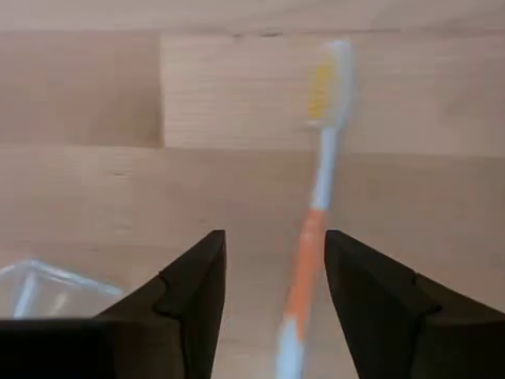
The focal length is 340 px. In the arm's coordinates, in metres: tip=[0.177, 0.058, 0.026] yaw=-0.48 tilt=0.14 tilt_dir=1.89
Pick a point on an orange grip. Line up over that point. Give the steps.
Orange grip: at (305, 258)
Where the gripper would land: (281, 206)
Offset right in the image: about 0.011 m
Offset up in the image: about -0.024 m
Image right, in the arm's axes = (cos(yaw), sin(yaw)) = (cos(-0.48), sin(-0.48)) = (0.887, -0.462)
Image up, in the arm's axes = (-sin(yaw), cos(yaw)) = (0.462, 0.887)
Move = offset right * image right + offset up * image up = 0.011 * (0.887, -0.462) + (-0.024) * (0.462, 0.887) = (-0.001, -0.026) m
Target = tip + move = (0.177, 0.058) + (-0.001, -0.026) = (0.176, 0.032) m
Length of the move = sqrt((-0.001)^2 + (-0.026)^2) = 0.026 m
Lined up before moving (within 0.02 m)? 0.026 >= 0.02, so no
